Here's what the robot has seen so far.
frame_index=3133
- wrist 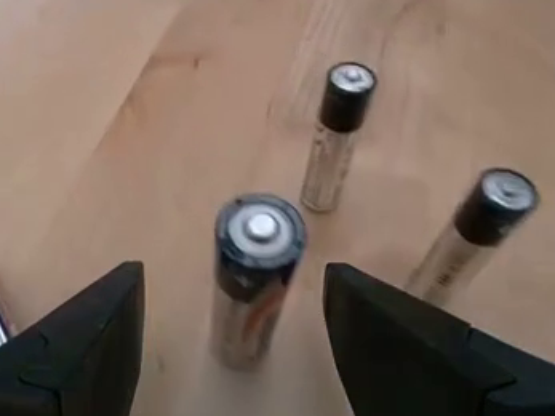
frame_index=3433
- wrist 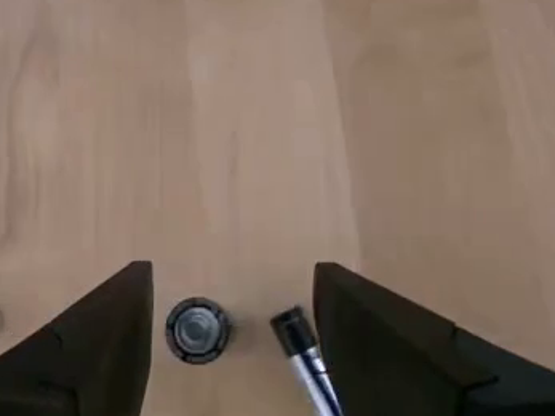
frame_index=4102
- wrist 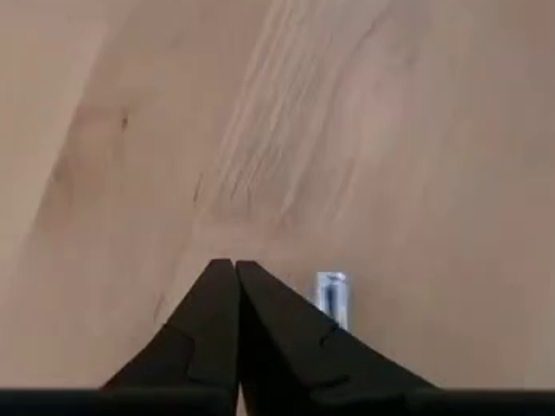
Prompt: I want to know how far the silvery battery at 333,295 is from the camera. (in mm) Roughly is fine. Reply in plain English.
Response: From the viewpoint of this photo, the silvery battery at 333,295 is 144 millimetres away.

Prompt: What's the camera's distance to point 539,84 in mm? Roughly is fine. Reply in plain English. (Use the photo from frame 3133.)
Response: Point 539,84 is at a depth of 178 millimetres.

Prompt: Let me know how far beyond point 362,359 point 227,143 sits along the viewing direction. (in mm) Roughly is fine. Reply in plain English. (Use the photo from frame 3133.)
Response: Taking point 362,359 as the reference, point 227,143 is farther away by 61 millimetres.

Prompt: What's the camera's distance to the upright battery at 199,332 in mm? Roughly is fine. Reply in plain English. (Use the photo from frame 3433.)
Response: The camera is separated from the upright battery at 199,332 by 109 millimetres.

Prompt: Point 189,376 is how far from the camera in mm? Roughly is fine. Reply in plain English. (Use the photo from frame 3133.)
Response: The z-distance from the camera to point 189,376 is 114 millimetres.

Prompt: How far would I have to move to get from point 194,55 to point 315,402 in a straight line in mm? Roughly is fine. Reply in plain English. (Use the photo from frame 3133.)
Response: Measured in 3D, the distance from point 194,55 to point 315,402 is 117 millimetres.

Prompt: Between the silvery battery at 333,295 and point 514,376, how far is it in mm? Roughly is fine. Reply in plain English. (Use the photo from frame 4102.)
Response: Going straight from point 514,376 to the silvery battery at 333,295 covers 48 millimetres.

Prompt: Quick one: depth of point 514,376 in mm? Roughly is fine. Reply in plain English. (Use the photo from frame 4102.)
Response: From where the picture was taken, point 514,376 is about 141 millimetres away.

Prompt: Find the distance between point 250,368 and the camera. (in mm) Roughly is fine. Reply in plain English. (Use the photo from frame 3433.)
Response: The camera is separated from point 250,368 by 154 millimetres.

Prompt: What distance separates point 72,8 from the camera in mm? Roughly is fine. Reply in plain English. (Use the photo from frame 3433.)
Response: Point 72,8 has a depth from the camera of 179 millimetres.

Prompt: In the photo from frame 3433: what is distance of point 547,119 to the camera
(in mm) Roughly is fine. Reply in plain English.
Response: The camera's distance to point 547,119 comes out to 166 millimetres.

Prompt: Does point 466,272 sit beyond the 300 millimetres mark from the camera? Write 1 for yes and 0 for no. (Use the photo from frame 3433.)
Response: 0

